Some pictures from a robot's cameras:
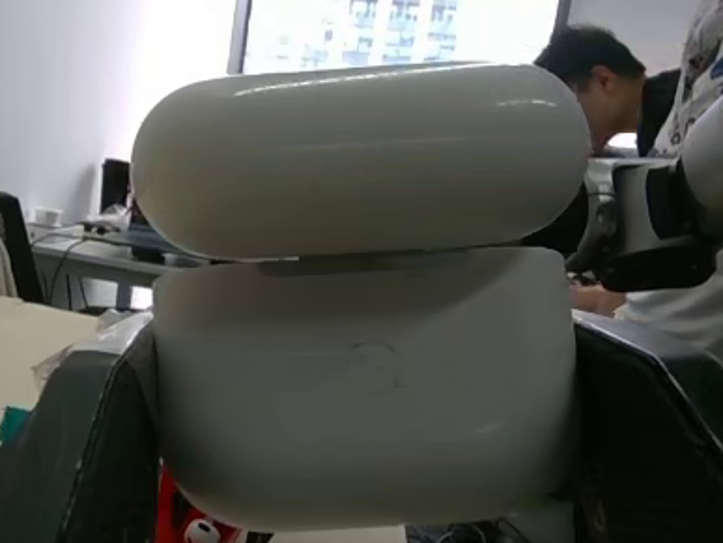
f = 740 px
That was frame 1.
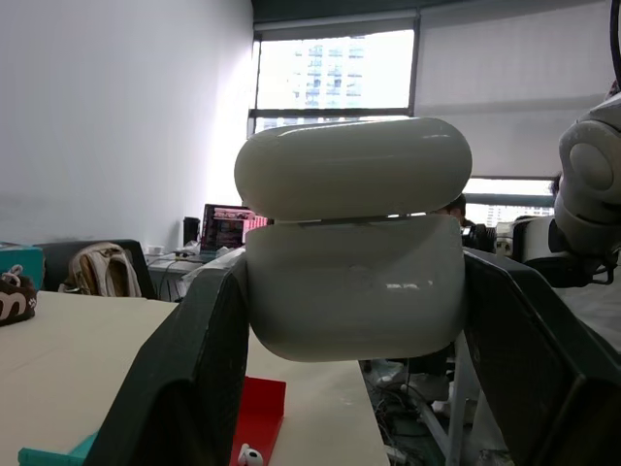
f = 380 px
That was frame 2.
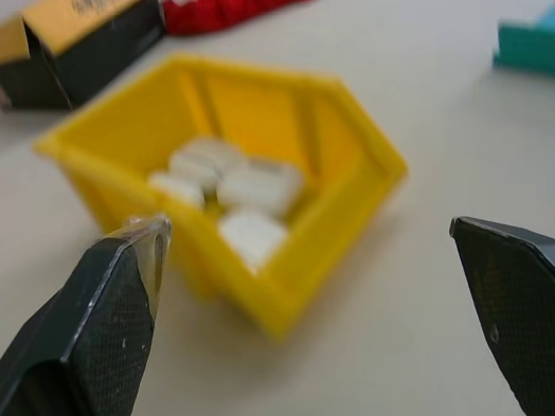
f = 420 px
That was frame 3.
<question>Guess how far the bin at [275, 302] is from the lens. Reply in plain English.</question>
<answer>17.1 centimetres from the camera.</answer>
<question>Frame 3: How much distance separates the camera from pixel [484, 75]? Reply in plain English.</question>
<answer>33.7 centimetres, roughly.</answer>
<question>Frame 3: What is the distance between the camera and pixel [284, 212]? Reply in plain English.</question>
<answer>24.5 centimetres.</answer>
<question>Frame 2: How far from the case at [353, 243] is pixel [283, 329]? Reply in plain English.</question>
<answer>Just about 2.5 centimetres.</answer>
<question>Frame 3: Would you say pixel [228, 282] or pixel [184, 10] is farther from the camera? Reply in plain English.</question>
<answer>It would be pixel [184, 10].</answer>
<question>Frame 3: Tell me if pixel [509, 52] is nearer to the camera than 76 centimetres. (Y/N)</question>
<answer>Y.</answer>
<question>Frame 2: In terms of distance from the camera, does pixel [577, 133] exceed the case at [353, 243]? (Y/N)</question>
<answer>Y.</answer>
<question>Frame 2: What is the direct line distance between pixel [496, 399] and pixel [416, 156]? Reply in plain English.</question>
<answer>I'd say 5.1 centimetres.</answer>
